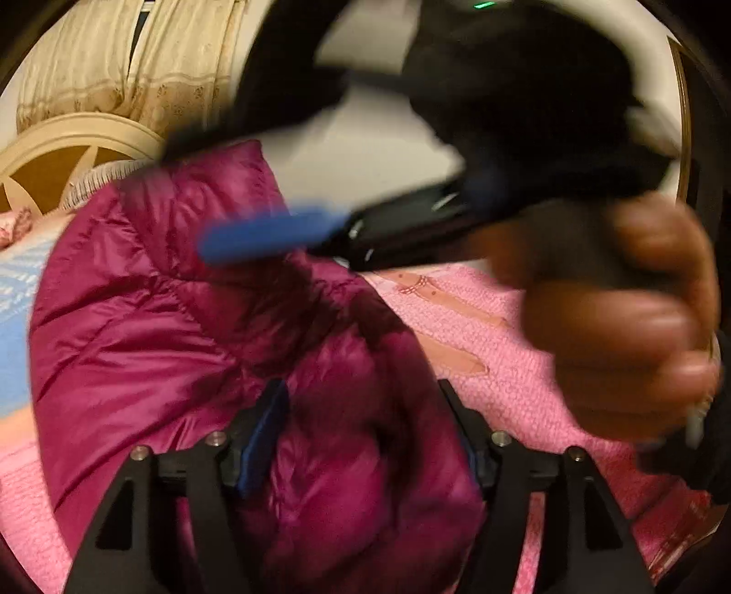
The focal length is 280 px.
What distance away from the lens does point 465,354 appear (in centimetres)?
30.1

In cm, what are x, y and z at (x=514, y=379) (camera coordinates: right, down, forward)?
(17.4, 7.5, 26.9)

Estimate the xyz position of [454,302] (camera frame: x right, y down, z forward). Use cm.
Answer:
(14.8, -1.3, 40.4)

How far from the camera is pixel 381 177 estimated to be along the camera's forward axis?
1.272 meters

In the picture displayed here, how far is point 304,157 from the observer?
1.496 m

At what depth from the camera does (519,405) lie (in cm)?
23.8

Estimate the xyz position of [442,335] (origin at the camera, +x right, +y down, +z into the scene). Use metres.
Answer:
(0.104, 0.029, 0.326)

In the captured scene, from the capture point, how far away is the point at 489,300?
1.409 feet

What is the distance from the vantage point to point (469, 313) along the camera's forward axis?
0.379 m

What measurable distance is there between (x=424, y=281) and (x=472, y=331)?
0.139 meters

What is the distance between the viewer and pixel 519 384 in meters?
0.264

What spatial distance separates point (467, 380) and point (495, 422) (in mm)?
55

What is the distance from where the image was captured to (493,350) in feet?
1.019

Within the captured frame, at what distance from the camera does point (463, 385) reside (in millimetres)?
256

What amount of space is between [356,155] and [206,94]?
1070 millimetres

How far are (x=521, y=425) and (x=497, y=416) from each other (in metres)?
0.028
